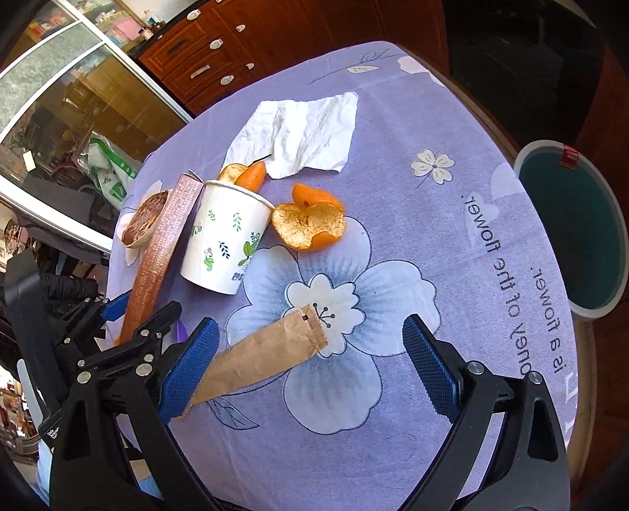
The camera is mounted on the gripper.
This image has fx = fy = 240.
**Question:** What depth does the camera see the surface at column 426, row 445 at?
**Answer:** The surface at column 426, row 445 lies at roughly 11.3 cm from the camera.

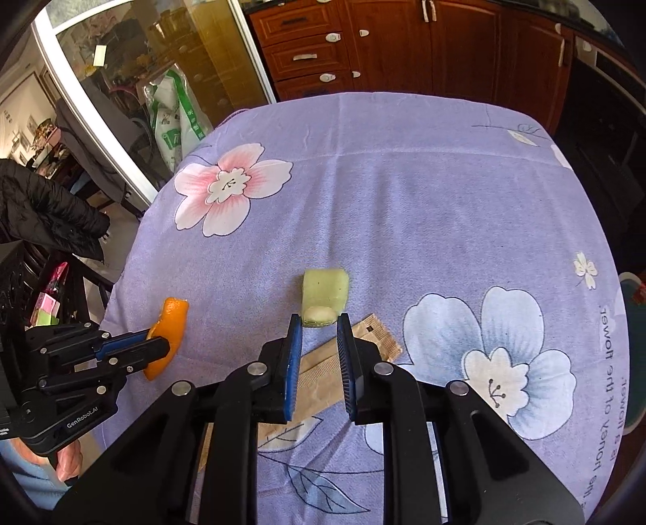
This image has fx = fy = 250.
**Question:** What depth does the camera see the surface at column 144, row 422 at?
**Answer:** The surface at column 144, row 422 lies at roughly 4.5 cm from the camera.

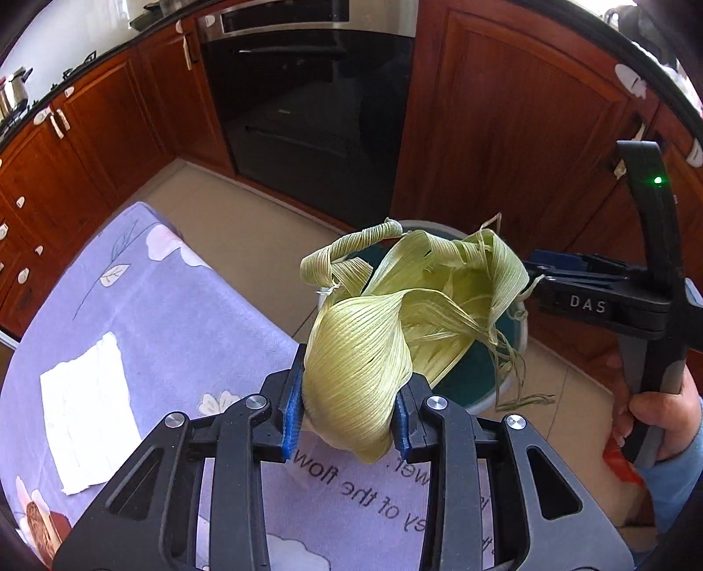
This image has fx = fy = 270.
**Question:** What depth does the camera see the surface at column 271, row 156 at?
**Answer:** The surface at column 271, row 156 lies at roughly 69.6 cm from the camera.

